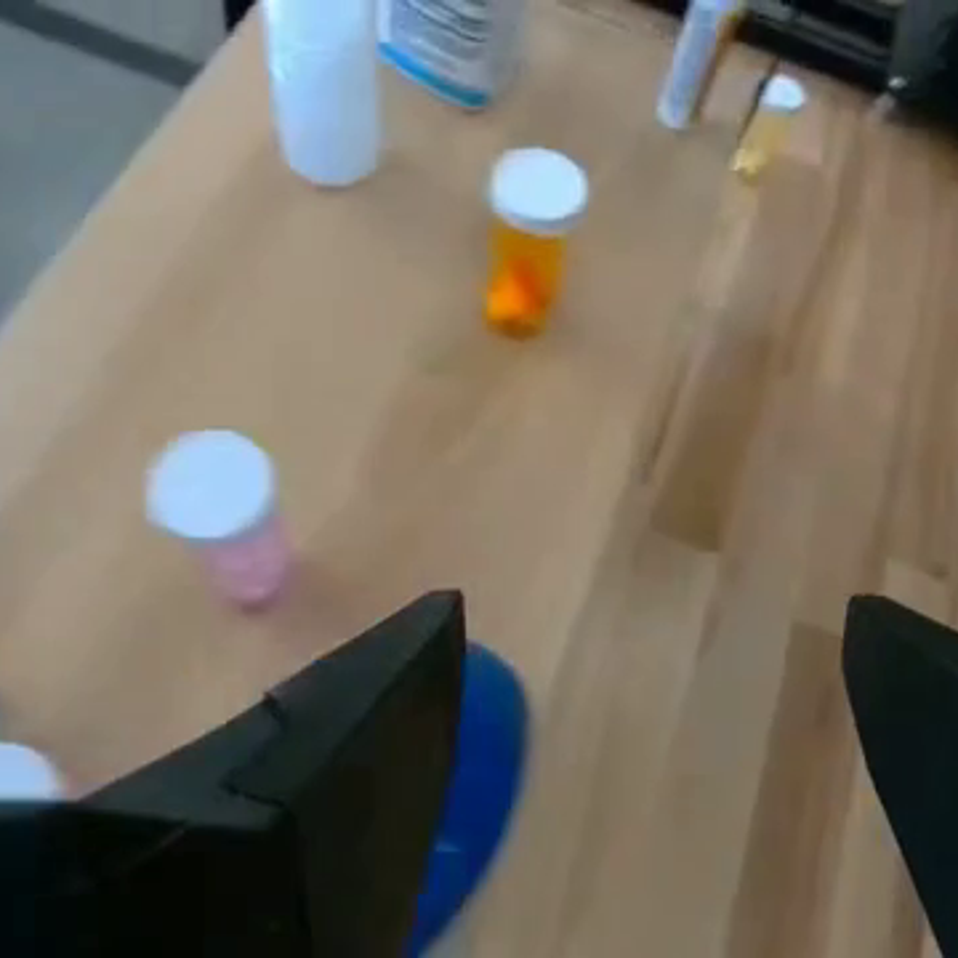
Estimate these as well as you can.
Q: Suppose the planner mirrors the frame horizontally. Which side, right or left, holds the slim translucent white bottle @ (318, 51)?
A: right
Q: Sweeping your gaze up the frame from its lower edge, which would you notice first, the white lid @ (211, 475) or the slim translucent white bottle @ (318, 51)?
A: the white lid
